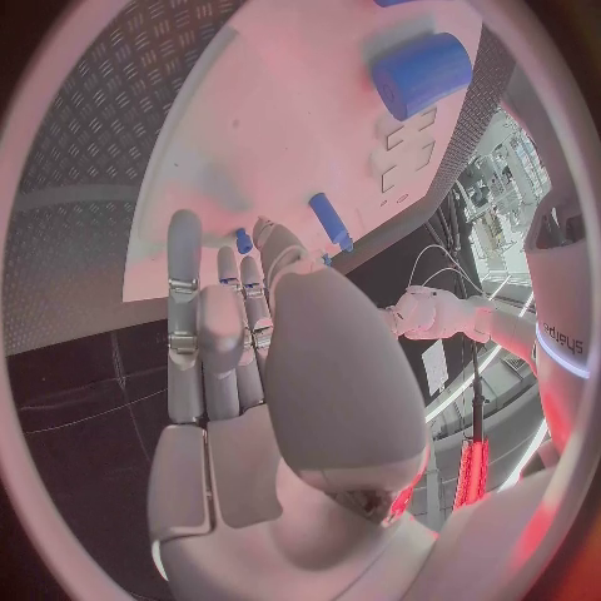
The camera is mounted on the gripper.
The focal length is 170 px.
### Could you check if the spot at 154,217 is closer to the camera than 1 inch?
no

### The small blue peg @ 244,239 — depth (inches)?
5.2

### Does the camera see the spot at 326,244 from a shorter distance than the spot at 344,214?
no

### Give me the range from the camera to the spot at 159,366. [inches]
22.5

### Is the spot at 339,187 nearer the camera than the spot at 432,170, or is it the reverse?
spot at 339,187

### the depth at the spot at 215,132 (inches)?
2.6

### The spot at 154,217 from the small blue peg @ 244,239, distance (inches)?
2.8

